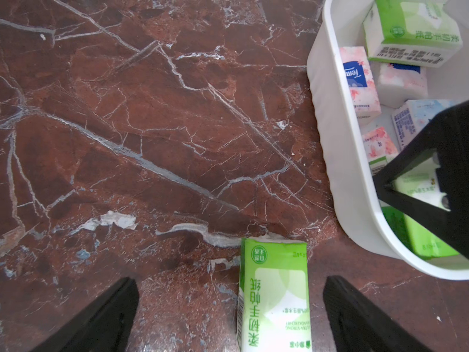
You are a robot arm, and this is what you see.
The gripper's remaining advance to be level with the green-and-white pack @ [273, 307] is 2.4 cm.
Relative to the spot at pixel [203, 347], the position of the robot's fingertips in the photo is higher.
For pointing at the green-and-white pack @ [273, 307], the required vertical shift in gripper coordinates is down.
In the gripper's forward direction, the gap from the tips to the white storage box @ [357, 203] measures 6.1 cm.
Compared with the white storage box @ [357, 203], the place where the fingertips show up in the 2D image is lower.
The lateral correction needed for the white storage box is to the right.
